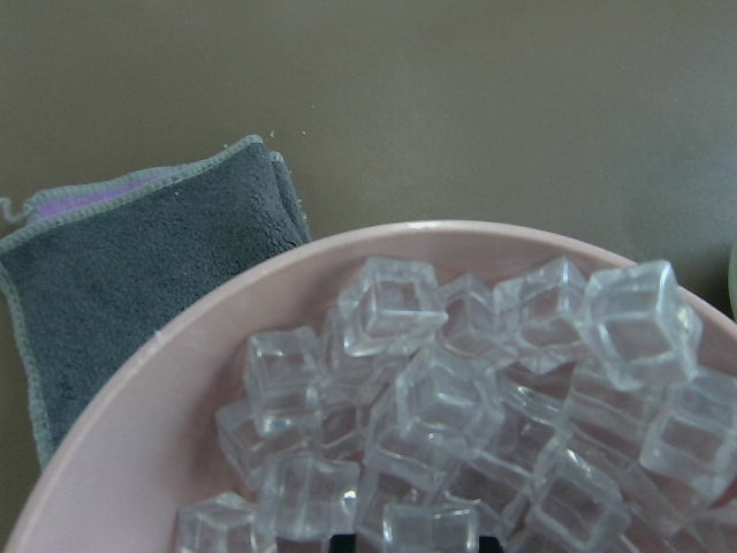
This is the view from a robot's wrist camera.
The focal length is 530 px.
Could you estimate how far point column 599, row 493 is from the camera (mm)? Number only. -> 150
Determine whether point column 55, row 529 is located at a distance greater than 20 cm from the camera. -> No
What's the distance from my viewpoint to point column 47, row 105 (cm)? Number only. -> 26.7
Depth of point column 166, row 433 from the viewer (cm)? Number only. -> 14.3
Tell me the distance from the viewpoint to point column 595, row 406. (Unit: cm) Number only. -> 15.0
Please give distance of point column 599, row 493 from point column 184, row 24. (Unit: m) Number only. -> 0.293
